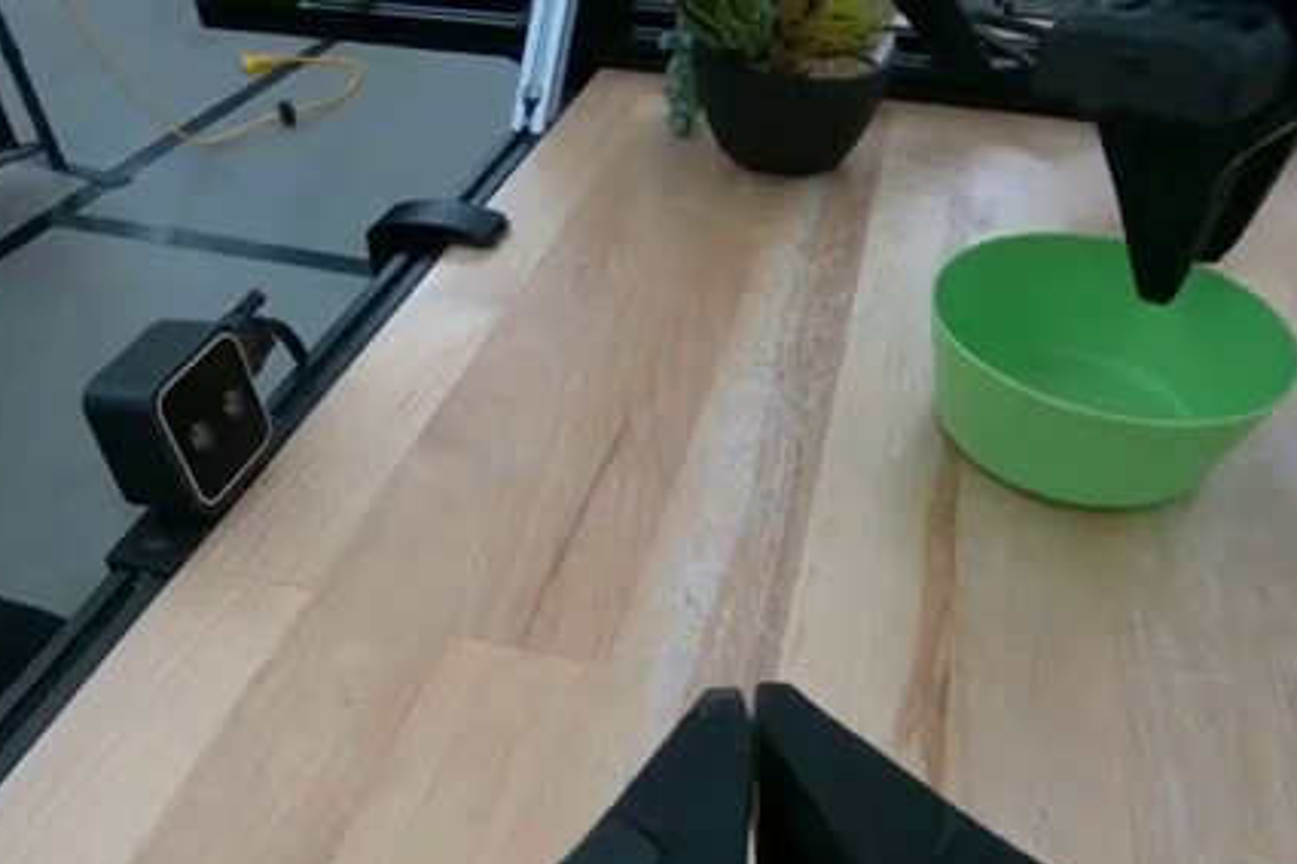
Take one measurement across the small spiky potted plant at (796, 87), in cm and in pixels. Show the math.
Actual size: about 10.6 cm
Opposite edges: (669, 87), (883, 87)
Apparent size = 883 - 669 = 214 px
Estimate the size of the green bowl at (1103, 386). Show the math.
Actual size: about 10.6 cm
Opposite edges: (938, 370), (1295, 370)
Apparent size = 1295 - 938 = 357 px
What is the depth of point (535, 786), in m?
0.247
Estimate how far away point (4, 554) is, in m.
1.333
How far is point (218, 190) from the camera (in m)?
2.070
